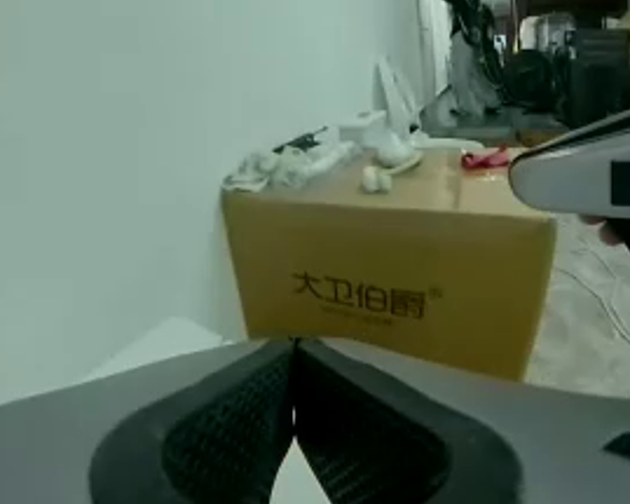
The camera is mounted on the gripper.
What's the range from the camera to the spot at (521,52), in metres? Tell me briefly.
Looks like 2.808 m.
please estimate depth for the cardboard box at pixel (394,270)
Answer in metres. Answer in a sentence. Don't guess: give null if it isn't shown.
That's 0.799 m.
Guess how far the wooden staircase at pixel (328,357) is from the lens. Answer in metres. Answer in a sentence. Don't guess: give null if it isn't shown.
null
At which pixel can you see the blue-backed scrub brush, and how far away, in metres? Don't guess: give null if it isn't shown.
null
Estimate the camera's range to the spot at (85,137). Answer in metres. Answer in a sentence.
It's 0.567 m away.
